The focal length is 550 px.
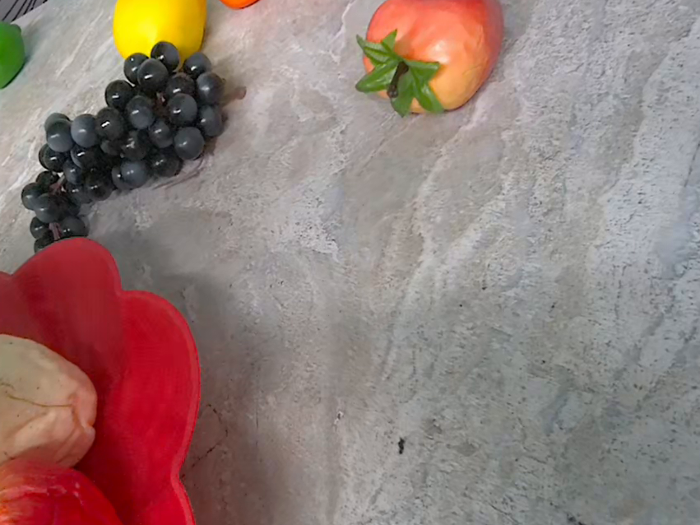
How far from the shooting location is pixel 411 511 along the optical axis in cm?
21.8

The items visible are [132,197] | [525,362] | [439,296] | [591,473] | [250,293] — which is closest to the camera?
[591,473]

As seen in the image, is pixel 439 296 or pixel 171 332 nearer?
pixel 171 332

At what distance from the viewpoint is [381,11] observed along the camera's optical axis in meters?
0.280

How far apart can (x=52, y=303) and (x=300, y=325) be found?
13.8cm

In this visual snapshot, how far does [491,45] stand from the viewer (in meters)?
0.277

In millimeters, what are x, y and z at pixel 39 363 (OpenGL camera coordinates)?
(-142, -44, -230)

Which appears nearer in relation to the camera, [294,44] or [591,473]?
[591,473]

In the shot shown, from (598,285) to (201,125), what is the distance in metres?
0.216

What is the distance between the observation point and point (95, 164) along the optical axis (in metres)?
0.321

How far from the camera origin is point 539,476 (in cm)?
21.5

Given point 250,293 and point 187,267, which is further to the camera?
point 187,267

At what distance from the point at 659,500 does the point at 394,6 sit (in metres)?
0.209

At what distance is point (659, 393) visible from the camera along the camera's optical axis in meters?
0.219

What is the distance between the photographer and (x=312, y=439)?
0.239m

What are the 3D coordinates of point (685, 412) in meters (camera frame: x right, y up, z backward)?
(0.102, -0.045, -0.215)

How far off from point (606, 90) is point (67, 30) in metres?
0.455

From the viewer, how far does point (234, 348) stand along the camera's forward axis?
269mm

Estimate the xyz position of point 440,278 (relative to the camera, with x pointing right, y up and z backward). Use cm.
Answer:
(3.5, -0.6, -25.9)

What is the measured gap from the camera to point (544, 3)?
1.032ft

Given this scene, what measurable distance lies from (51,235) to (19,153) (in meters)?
0.133

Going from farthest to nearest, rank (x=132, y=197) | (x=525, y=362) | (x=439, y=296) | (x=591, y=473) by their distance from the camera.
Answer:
(x=132, y=197) > (x=439, y=296) > (x=525, y=362) > (x=591, y=473)

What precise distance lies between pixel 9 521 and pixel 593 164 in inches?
10.56
